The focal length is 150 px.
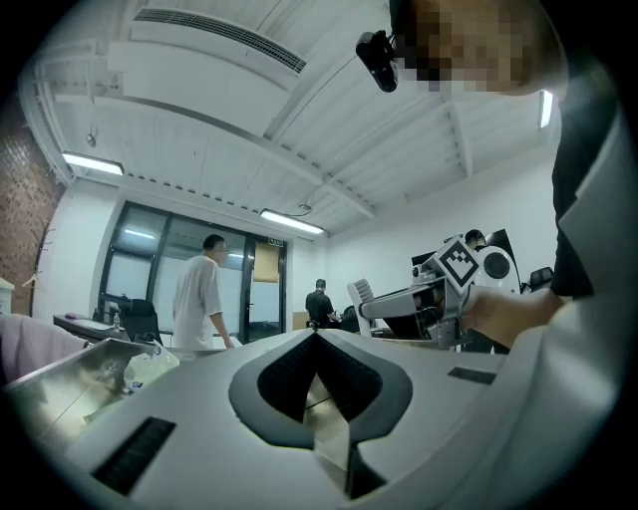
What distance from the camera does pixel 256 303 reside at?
2.88 m

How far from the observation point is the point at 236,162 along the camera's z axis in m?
1.74

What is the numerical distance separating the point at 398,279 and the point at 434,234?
0.98 meters

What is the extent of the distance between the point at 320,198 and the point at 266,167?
1.10 meters

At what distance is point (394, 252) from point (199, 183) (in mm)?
3568

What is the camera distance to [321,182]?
79.50 inches

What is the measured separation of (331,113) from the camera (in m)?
1.22

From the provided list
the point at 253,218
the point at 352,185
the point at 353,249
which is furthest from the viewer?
the point at 353,249

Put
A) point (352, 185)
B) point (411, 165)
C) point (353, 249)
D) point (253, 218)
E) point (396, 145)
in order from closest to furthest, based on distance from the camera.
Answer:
point (396, 145), point (411, 165), point (352, 185), point (253, 218), point (353, 249)

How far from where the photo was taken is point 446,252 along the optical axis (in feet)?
0.57

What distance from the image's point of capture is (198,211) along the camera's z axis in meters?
2.31

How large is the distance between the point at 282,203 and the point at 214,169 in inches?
51.45

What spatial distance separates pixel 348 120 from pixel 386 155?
755 mm

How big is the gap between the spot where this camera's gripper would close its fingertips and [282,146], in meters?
2.08

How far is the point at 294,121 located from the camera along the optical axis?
4.254 feet

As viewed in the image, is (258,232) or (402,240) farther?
(258,232)

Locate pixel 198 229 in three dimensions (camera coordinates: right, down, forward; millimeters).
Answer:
(-2313, -457, 2461)

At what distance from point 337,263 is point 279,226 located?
1613mm

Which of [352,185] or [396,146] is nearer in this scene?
[396,146]

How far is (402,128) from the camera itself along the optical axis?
1258mm

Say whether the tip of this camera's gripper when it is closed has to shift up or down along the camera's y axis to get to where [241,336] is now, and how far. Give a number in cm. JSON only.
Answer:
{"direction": "down", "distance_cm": 155.6}

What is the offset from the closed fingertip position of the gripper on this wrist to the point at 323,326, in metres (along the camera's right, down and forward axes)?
(0.091, 1.268, 2.437)

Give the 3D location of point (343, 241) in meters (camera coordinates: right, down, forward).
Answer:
(0.612, -0.278, 3.579)

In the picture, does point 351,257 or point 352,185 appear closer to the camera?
point 352,185

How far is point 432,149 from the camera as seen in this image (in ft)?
4.95

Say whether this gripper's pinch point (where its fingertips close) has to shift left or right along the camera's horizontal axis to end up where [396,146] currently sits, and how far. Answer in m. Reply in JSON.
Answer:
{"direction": "right", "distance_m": 1.003}

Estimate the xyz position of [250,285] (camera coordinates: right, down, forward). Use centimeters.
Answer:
(-137.5, 66.4, 289.1)
